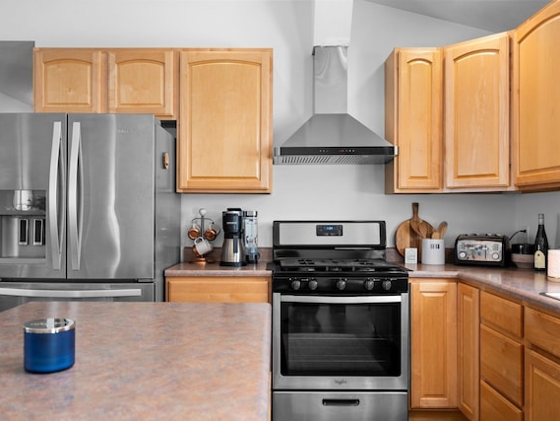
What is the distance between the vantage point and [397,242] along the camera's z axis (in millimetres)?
3160

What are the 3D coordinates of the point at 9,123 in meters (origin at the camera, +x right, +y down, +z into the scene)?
(-1.53, -0.49, 2.44)

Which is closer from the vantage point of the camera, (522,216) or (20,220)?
(20,220)

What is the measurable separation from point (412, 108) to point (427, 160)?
1.14 feet

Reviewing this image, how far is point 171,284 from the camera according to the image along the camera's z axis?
8.52ft

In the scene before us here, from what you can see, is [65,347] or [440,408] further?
[440,408]

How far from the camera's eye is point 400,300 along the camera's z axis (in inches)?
100.0

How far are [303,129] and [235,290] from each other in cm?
112

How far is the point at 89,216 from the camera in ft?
8.00

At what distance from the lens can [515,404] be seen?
6.52 feet

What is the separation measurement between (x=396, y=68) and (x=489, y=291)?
1.50 metres

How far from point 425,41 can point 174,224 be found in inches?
87.4

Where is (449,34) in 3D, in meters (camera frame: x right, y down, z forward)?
(1.22, -1.28, 3.19)

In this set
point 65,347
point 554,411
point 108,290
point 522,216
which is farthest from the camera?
point 522,216

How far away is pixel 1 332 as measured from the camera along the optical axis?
43.7 inches

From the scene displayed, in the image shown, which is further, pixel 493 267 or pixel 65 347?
pixel 493 267

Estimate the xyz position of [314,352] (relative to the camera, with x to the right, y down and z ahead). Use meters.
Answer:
(0.20, 0.83, 2.56)

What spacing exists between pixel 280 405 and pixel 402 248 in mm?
1372

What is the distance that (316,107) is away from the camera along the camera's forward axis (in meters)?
3.05

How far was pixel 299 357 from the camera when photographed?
2556mm

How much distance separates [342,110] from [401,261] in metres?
1.14

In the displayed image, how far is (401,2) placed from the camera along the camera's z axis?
10.1 feet

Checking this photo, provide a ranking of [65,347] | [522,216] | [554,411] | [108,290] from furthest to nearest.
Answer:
1. [522,216]
2. [108,290]
3. [554,411]
4. [65,347]
